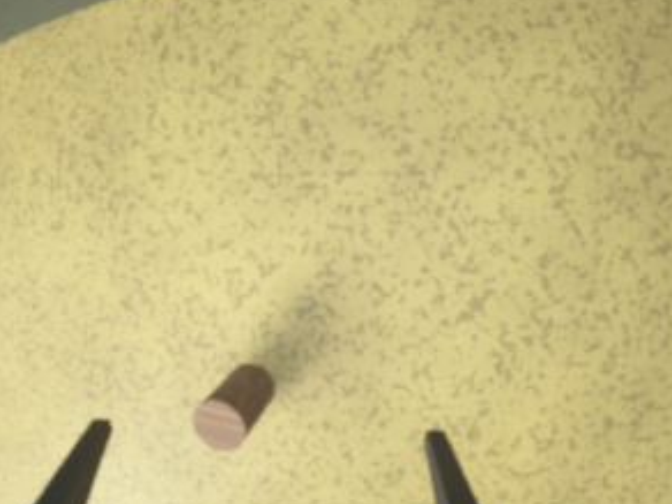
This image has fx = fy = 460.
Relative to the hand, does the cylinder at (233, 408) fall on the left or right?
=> Left.
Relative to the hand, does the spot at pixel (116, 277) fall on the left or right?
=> Left.
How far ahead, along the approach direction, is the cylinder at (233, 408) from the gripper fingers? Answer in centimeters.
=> 3.1 centimeters.
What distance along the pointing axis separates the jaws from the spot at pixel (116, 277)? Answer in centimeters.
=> 9.4 centimeters.
